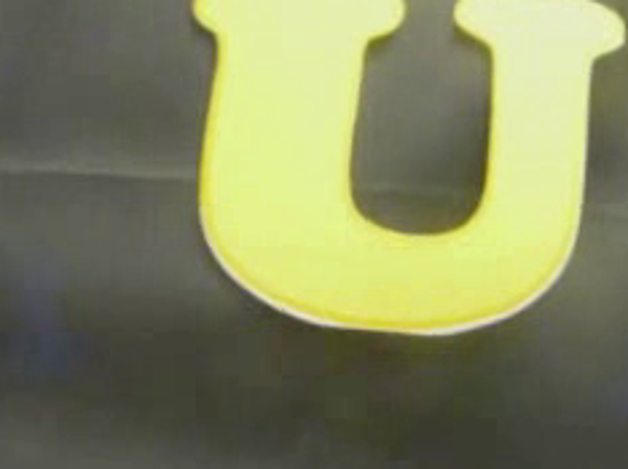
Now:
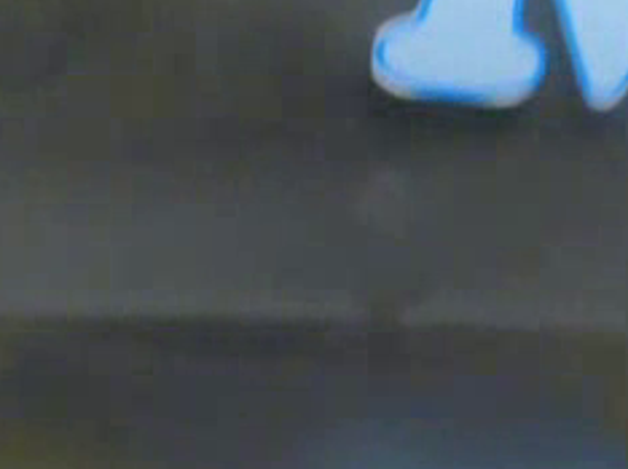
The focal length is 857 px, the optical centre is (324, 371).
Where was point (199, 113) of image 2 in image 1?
out of view
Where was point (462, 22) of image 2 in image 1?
out of view
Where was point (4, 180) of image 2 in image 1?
out of view
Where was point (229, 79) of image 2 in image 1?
[567, 449]
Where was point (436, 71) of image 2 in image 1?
out of view
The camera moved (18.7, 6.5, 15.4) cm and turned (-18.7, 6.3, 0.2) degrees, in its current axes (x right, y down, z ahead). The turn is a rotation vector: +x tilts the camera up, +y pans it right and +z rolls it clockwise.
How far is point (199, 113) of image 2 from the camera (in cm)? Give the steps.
Match in image 1: out of view, so can't triangulate
Depth by eye ≈ 54.7 cm
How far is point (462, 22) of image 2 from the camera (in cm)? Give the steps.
Match in image 1: out of view, so can't triangulate
Depth by eye ≈ 52.8 cm
